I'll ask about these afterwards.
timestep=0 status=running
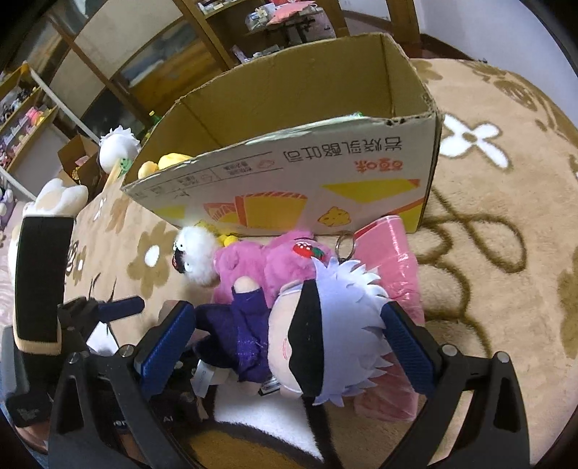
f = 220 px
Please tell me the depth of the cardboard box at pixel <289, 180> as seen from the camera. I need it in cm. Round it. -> 12
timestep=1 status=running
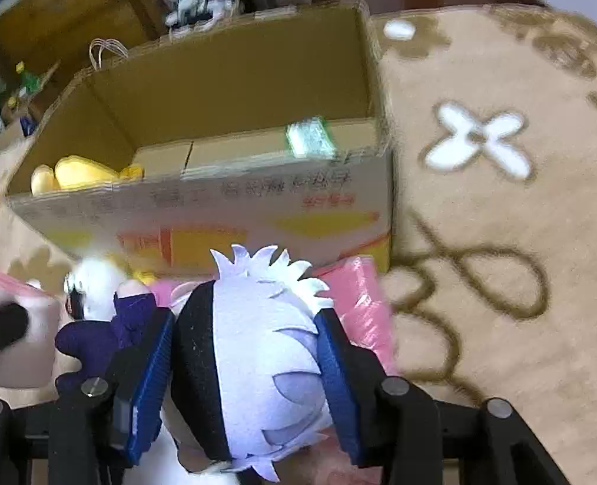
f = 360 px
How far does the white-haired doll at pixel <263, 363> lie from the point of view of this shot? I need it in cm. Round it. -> 10
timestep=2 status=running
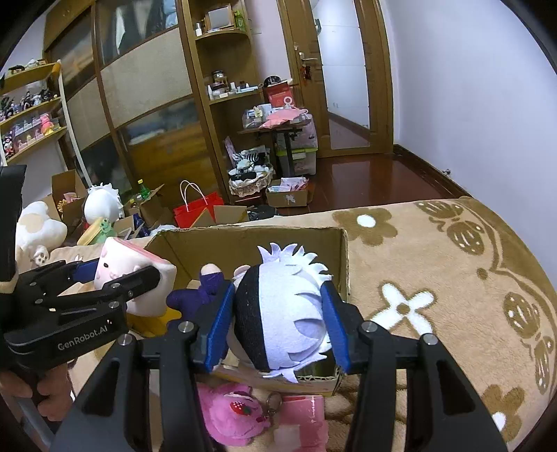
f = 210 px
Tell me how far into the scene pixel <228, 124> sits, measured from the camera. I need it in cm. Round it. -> 132
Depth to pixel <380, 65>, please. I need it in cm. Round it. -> 131
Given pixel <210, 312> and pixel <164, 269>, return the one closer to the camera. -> pixel <210, 312>
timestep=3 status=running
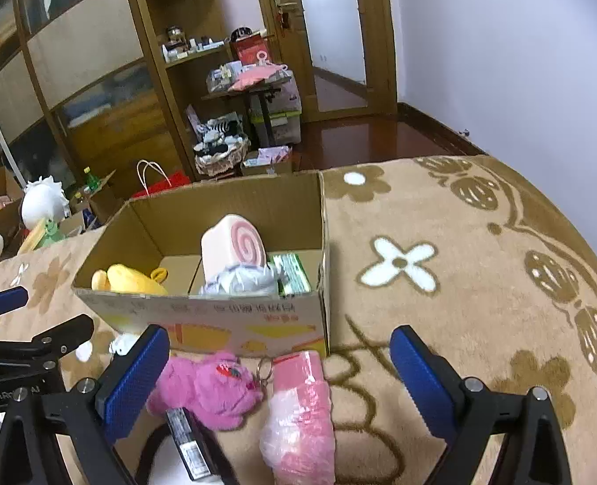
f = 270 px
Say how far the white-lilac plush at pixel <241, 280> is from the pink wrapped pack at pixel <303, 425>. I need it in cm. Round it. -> 12
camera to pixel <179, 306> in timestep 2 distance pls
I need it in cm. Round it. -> 13
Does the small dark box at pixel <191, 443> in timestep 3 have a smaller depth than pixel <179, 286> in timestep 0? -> yep
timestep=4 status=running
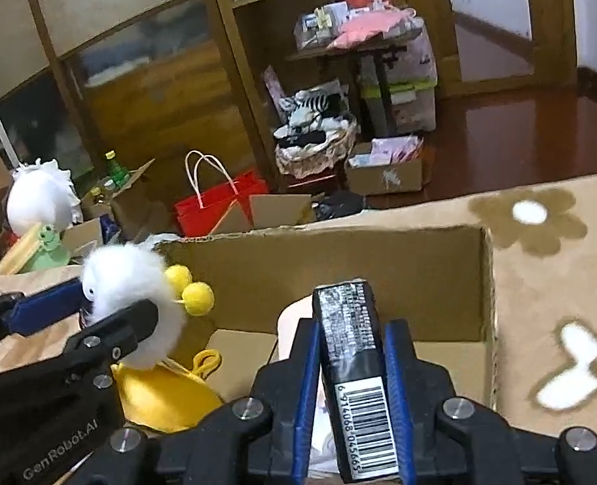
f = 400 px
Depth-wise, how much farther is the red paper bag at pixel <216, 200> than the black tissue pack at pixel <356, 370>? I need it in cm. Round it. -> 85
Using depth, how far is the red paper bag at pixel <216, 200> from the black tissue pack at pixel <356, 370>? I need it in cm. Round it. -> 88
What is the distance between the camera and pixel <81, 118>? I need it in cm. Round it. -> 137
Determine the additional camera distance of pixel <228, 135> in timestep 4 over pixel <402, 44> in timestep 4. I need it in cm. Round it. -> 34
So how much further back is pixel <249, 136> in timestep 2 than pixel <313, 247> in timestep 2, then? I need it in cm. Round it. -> 116
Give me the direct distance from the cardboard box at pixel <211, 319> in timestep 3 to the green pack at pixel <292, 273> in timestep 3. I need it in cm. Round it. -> 8
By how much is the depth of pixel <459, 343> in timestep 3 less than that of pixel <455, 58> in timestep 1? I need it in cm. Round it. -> 10
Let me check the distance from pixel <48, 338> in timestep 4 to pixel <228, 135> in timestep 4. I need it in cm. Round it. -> 112
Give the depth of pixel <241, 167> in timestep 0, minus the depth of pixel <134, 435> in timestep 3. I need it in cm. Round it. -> -7
